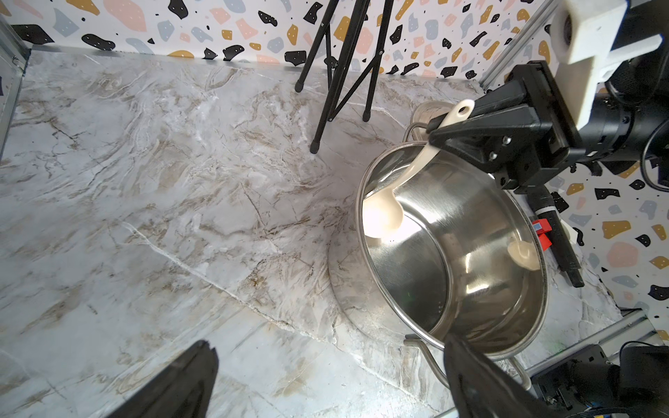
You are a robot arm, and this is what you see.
**Which is closer to the hand's fingertips, the spoon seen at [382, 208] or the steel pot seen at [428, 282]?**
the spoon

